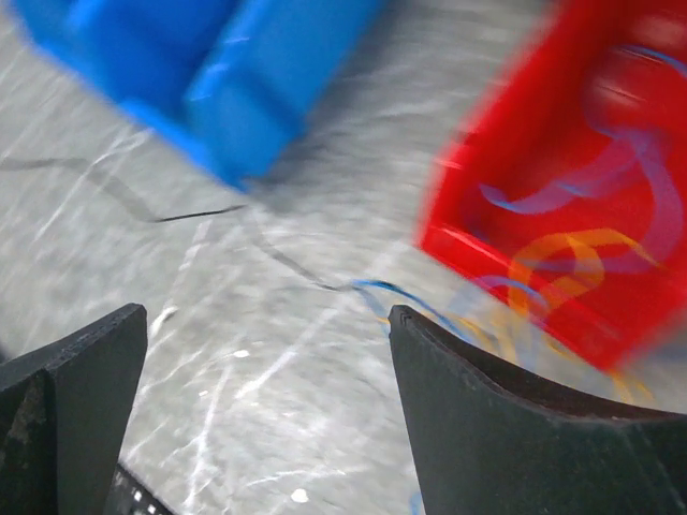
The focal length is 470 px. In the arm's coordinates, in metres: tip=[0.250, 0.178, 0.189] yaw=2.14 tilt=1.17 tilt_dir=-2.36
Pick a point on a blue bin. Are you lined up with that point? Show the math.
Blue bin: pixel (213, 67)
Where the gripper would land, going straight down: (397, 344)
Offset right in the image ≈ -0.073 m
Offset up in the image ≈ 0.156 m
Image right, in the arm's axes = (cos(yaw), sin(yaw)) = (cos(2.14), sin(2.14)) = (-0.539, 0.842)
Image up, in the arm's axes = (-sin(yaw), cos(yaw)) = (-0.842, -0.539)
Move = offset right × image right + offset up × image up = -0.073 × (-0.539, 0.842) + 0.156 × (-0.842, -0.539) = (-0.092, -0.146) m
New position = tip + move = (0.250, 0.178) + (-0.092, -0.146) = (0.158, 0.032) m
Length of the move = √((-0.092)² + (-0.146)²) = 0.173 m
Lined up (within 0.02 m)? 0.173 ≥ 0.02, so no
